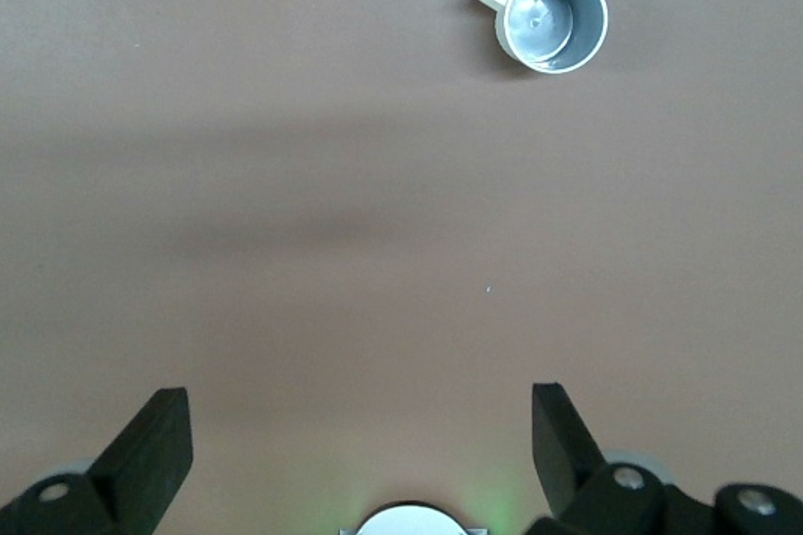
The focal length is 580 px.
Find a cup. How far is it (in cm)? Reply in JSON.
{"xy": [551, 15], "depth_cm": 54.2}
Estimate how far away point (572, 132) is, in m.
0.57
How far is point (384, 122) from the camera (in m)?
0.58
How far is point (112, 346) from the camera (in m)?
0.66
